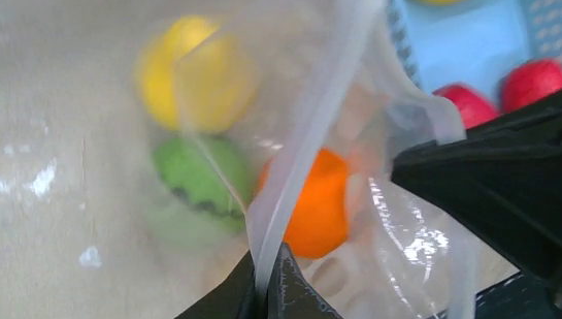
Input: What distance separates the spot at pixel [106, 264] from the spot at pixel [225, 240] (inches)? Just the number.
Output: 3.9
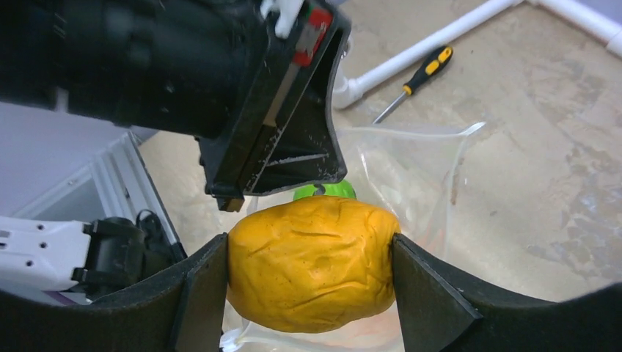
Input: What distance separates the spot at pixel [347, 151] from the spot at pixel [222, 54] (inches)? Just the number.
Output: 14.8
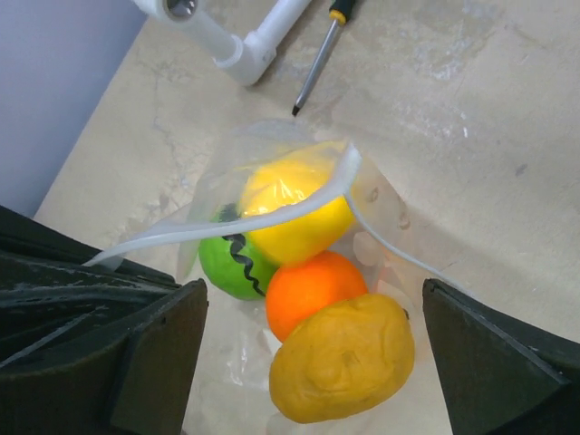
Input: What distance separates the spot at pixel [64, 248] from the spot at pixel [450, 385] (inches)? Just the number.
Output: 4.8
